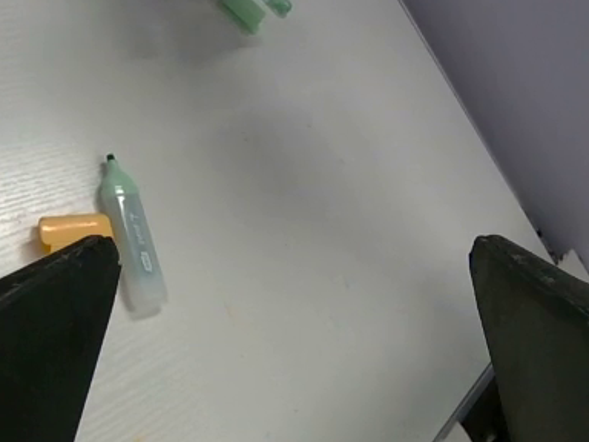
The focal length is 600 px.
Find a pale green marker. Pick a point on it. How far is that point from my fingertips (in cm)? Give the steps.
Where the fingertips would meet: pixel (292, 246), depth ≈ 14.9 cm
Pale green marker: pixel (143, 290), depth ≈ 36.0 cm
Ahead = object depth - fingertip depth = 36.0 - 14.9 = 21.1 cm
Right of the fingertips ≈ -9.8 cm
Down from the fingertips ≈ 5.0 cm
Total distance = √(ahead² + right² + down²) = √(21.1² + (-9.8)² + 5.0²) = 23.8 cm
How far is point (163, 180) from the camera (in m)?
0.414
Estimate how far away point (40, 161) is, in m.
0.360
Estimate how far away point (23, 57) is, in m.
0.382
